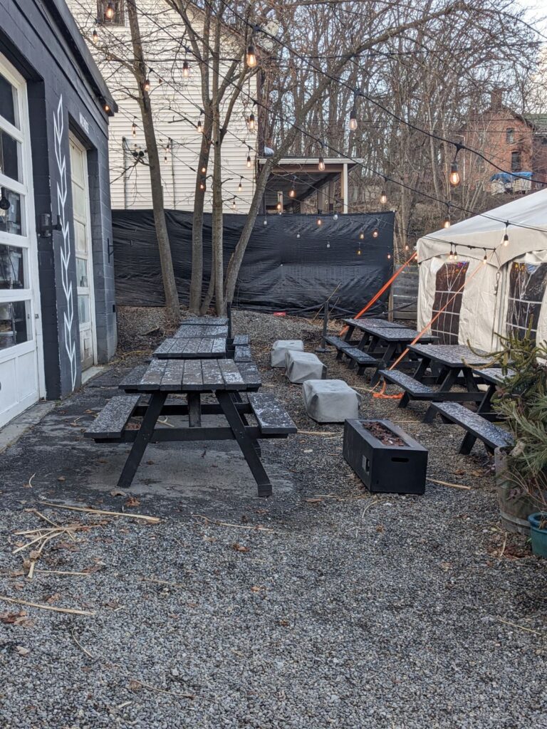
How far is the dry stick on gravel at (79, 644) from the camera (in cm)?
223.2
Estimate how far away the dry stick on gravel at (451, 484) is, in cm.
440.2
